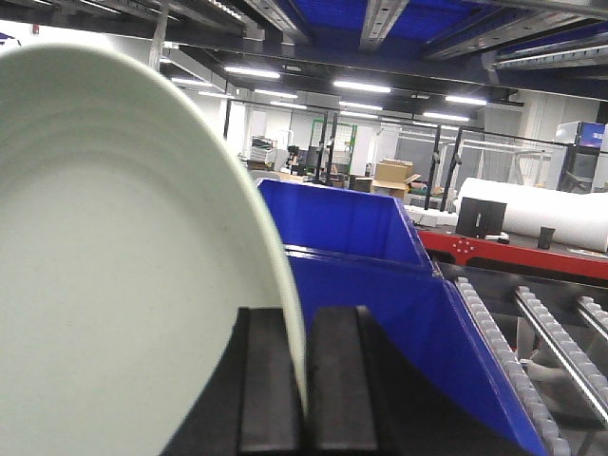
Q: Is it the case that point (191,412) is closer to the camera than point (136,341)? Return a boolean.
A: true
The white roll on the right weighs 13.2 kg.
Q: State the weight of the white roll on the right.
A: 13.2 kg
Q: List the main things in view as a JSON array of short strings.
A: ["pale rounded object", "black gripper parts", "blue panels", "metal rollers", "red beam", "white roll", "cardboard box", "ceiling lights"]
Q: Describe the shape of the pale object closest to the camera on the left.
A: It has a smooth, rounded outline with a thin curved edge, like part of a disc or a plate.
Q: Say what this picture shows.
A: A large pale rounded object fills the left side of the view, with blue panels, metal rollers, a red beam and a brightly lit industrial space behind it.
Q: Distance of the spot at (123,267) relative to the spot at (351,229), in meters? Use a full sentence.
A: The real-world distance between the spot at (351,229) and the spot at (123,267) is approximately 1.101 m.
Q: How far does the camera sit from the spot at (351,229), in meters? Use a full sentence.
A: Looking through the camera, the spot at (351,229) is about 1.257 m away.
